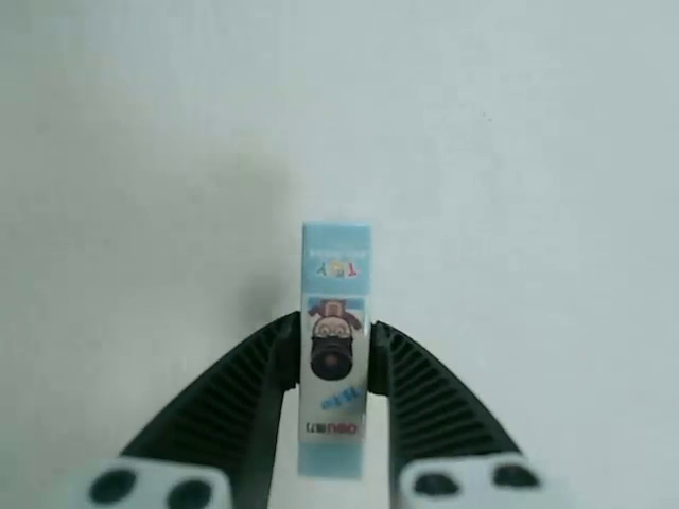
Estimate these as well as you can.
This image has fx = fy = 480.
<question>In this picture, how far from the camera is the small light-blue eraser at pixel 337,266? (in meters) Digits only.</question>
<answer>0.125</answer>
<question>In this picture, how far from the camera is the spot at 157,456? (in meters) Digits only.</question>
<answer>0.084</answer>
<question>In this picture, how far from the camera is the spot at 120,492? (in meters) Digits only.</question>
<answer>0.075</answer>
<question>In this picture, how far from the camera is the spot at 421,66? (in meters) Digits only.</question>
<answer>0.168</answer>
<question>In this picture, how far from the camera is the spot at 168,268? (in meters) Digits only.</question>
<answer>0.172</answer>
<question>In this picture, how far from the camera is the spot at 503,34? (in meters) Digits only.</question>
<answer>0.169</answer>
